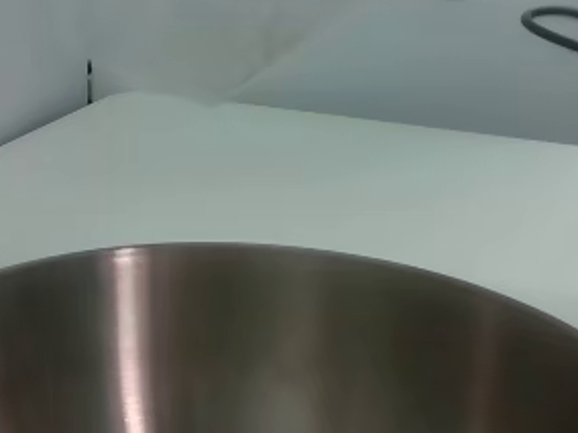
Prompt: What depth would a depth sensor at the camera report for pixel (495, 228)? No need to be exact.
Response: 28 in.

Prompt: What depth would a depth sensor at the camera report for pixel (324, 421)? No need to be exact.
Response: 16 in.

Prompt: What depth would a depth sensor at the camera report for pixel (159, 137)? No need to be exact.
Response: 34 in.

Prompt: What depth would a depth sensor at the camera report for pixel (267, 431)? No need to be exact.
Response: 16 in.

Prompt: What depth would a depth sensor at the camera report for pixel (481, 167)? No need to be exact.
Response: 32 in.

